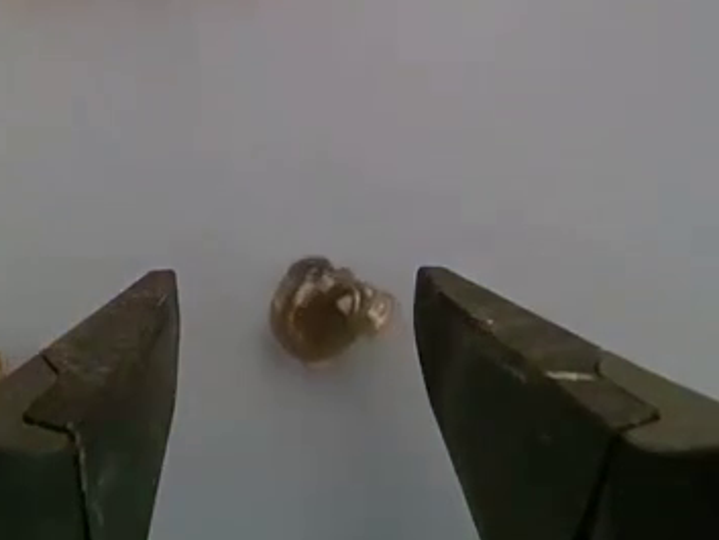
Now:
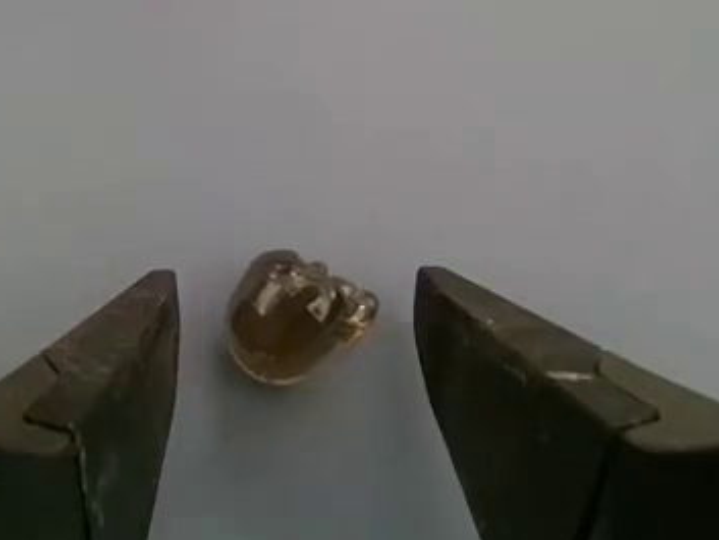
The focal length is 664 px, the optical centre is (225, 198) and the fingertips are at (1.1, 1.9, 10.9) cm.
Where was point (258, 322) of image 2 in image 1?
[297, 314]
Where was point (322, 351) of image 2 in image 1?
[348, 340]
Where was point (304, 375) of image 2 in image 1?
[333, 359]
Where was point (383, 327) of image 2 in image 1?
[397, 321]
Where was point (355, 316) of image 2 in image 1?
[375, 311]
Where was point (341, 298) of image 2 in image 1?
[364, 296]
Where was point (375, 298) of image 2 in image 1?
[391, 296]
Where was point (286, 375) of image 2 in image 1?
[318, 358]
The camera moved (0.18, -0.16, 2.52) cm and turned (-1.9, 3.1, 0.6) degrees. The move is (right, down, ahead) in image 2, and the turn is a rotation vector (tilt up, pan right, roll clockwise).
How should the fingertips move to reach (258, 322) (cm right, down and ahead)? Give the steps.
Same point in image 1: (297, 314)
Lens distortion: small
Without the rotation = (297, 314) rotated by (1.9, -3.1, -0.6) degrees = (262, 290)
Parallax in y = 290 - 322 = -32 px
Pixels from centre = 290 - 198 = 92 px
Depth = (focal length · move down - pixels from centre · move ahead) / parallax = (664 · (-0.16) - 92 · 2.52) / (-32) = (-106.24 - 231.84) / (-32) = -338.08 / (-32) = 10.6 cm
Right of the camera = (x - centre x) · depth / focal length = (258 - 225) · 10.6 / 664 = 0.5 cm
Down from the camera = (y - centre y) · depth / focal length = (322 - 198) · 10.6 / 664 = 2.0 cm
From the fingertips = (right, down, depth) - fingertips = (0.5, 2.0, 10.6) - (1.1, 1.9, 10.9) = (-0.6, 0.1, -0.3) cm
Between the fingers? yes
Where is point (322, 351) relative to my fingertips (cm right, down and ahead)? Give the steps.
Same point in image 1: (348, 340)
Lens distortion: small
Without the rotation = (348, 340) rotated by (1.9, -3.1, -0.6) degrees = (312, 315)
Parallax in y = 315 - 351 = -36 px
Pixels from centre = 315 - 198 = 117 px
Depth = (focal length · move down - pixels from centre · move ahead) / parallax = (664 · (-0.16) - 117 · 2.52) / (-36) = (-106.24 - 294.84) / (-36) = -401.08 / (-36) = 11.1 cm
Right of the camera = (x - centre x) · depth / focal length = (322 - 225) · 11.1 / 664 = 1.6 cm
Down from the camera = (y - centre y) · depth / focal length = (351 - 198) · 11.1 / 664 = 2.6 cm
From the fingertips = (right, down, depth) - fingertips = (1.6, 2.6, 11.1) - (1.1, 1.9, 10.9) = (0.5, 0.7, 0.2) cm
Between the fingers? yes
